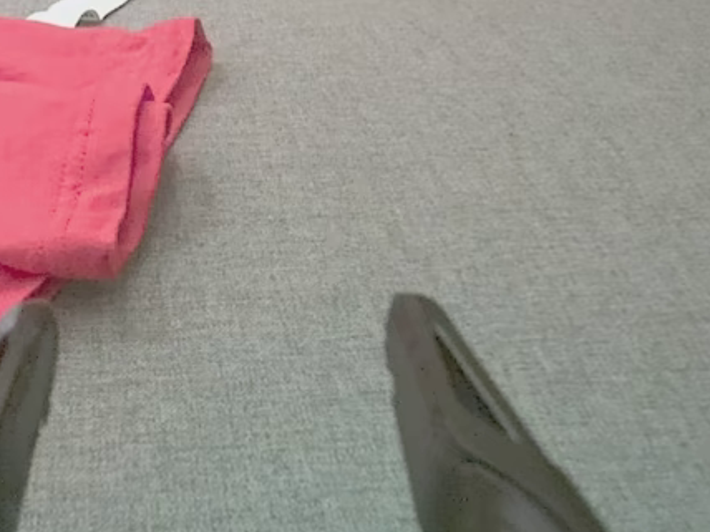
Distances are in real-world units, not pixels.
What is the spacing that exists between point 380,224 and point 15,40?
14.1 cm

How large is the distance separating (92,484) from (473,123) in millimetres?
166

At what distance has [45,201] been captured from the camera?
0.638ft

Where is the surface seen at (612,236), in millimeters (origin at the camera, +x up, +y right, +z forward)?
(8, 67, 232)

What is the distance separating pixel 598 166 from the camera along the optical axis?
0.841ft

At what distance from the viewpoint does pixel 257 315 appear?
196 millimetres

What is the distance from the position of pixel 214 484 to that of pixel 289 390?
0.028 meters

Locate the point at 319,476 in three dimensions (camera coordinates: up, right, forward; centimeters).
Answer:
(-4.3, -0.8, 16.8)

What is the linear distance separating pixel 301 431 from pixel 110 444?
0.040 meters

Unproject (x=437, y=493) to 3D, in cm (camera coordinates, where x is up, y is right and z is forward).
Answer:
(-2.4, 0.8, 8.8)

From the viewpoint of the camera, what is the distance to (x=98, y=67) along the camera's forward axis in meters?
0.261

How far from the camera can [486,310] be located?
20.5cm

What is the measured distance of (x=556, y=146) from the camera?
26.3cm

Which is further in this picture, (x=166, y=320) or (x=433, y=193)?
(x=433, y=193)

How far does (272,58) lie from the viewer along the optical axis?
291 mm

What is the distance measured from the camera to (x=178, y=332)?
0.189m

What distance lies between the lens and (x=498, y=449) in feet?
0.276

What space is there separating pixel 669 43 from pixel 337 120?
0.146 metres

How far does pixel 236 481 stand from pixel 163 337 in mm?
41
